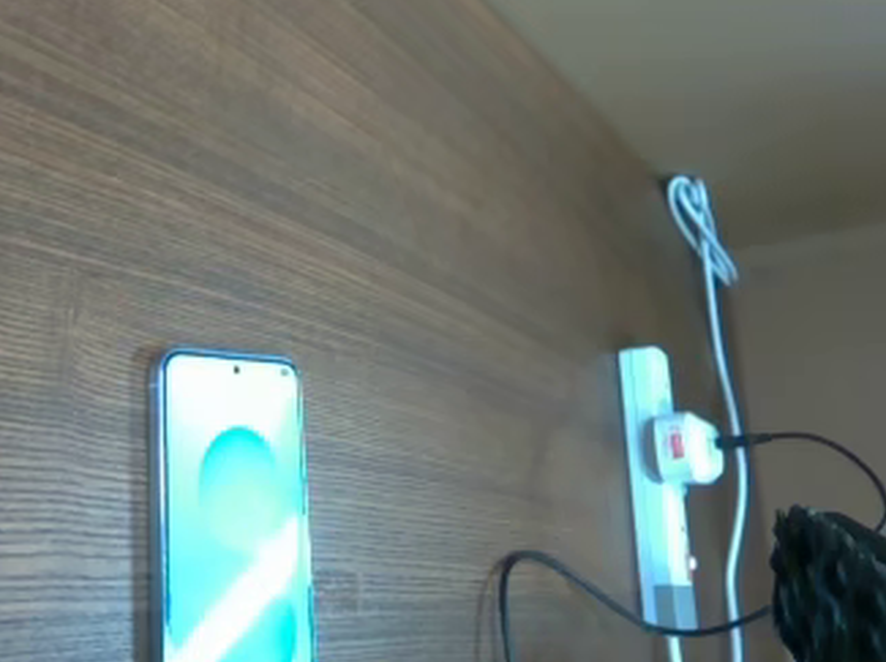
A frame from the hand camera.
I'd like to know the vertical offset, gripper frame, from my fingers' line to the phone seen at <235, 660>. Answer in a sentence. Shift 0.180 meters down to line up.
How much further along its pointing direction must the tool tip go to reach the level of the phone seen at <235, 660>? Tell me briefly. About 0.127 meters.
Camera view: the phone seen at <235, 660> left or right of the gripper? Tell me briefly. Hmm, left.
